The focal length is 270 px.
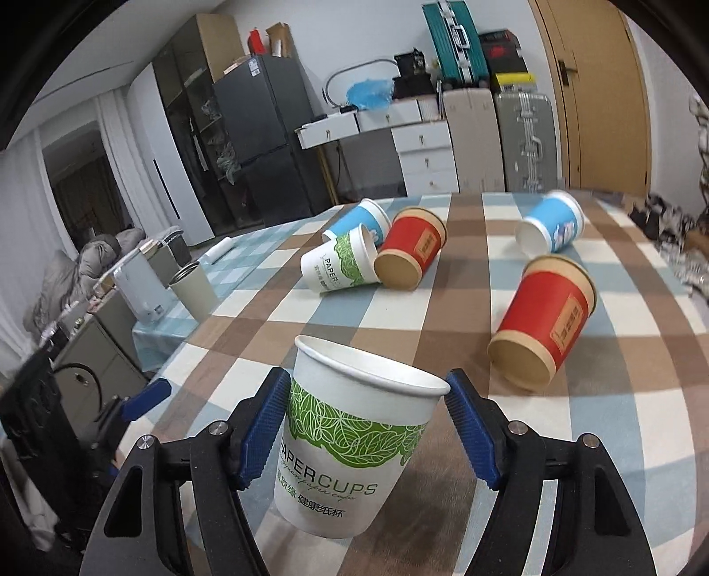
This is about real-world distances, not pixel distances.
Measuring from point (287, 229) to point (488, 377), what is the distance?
2.887 ft

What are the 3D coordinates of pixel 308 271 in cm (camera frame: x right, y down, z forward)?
(-7.0, -4.1, 31.6)

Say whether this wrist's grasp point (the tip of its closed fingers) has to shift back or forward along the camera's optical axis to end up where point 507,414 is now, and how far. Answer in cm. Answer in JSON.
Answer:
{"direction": "forward", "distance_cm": 3.5}

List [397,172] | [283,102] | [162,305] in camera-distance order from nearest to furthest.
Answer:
[162,305]
[283,102]
[397,172]

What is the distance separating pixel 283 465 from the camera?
0.099 meters

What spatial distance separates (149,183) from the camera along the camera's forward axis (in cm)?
216.2

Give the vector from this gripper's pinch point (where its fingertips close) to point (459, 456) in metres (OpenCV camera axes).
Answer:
(0.060, 0.062, 0.023)

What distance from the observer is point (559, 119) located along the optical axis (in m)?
1.265

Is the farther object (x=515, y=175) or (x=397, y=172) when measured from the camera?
(x=397, y=172)

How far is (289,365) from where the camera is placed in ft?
0.854

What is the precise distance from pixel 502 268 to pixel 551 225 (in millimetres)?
83

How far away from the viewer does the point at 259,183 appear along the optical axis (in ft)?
6.130

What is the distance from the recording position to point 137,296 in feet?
1.932

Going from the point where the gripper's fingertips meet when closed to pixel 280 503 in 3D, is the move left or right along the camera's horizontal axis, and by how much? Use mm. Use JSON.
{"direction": "left", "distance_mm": 42}

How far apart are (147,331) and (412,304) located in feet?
2.664

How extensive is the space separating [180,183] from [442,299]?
9.910ft

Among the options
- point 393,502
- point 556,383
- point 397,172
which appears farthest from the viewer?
point 397,172

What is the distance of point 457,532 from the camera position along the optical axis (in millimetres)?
112

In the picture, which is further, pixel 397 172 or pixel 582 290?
pixel 397 172

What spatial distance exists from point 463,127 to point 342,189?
1.199 meters

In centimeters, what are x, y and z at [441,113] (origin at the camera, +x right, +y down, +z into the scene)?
(44.6, -116.1, 128.7)

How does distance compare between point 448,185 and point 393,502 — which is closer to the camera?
point 393,502

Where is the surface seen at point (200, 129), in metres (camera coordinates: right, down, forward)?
(-1.524, -1.617, 1.729)

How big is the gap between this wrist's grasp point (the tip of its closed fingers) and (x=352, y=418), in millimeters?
47

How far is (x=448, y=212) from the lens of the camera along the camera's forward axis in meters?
0.460

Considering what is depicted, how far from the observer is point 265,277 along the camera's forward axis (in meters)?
0.437

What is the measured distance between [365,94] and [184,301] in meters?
1.616
